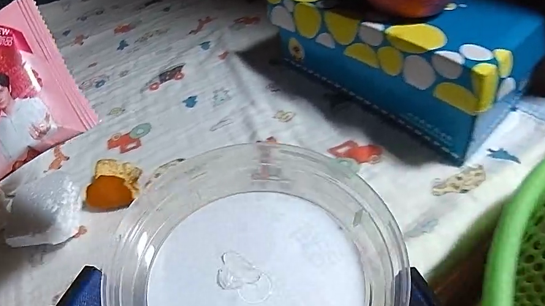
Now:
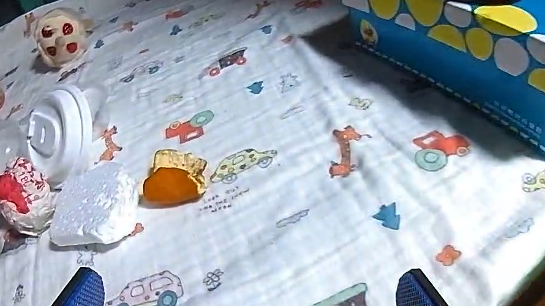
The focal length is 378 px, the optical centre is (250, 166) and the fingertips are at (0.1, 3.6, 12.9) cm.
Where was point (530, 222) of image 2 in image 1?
[434, 223]
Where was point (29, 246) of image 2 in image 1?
out of view
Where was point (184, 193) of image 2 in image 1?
[121, 199]
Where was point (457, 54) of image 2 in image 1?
[371, 70]
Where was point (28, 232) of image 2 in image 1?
out of view
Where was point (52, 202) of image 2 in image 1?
[6, 207]
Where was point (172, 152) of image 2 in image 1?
[112, 162]
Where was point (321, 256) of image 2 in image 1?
[240, 254]
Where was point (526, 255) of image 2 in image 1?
[428, 253]
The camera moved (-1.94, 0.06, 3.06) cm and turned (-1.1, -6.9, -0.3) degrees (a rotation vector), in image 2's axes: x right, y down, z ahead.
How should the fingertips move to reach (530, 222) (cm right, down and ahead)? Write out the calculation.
Same point in image 1: (434, 223)
Lens distortion: too large to triangulate
Depth by eye: about 17.5 cm
Right of the camera: about 16.4 cm
Down from the camera: about 3.3 cm
From the fingertips = (right, down, depth) - fingertips = (16.4, 3.3, 17.5) - (0.1, 3.6, 12.9) = (16.3, -0.3, 4.6) cm
If I closed now, would that point be between the fingertips? no
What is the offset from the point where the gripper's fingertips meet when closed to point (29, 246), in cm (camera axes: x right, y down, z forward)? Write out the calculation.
Same point in image 1: out of view, so can't triangulate
Depth by eye: about 27.1 cm
Right of the camera: about -18.4 cm
Down from the camera: about 6.7 cm
From the fingertips = (right, down, depth) - fingertips = (-18.4, 6.7, 27.1) - (0.1, 3.6, 12.9) = (-18.5, 3.1, 14.2) cm
If I closed now, would that point be between the fingertips? no
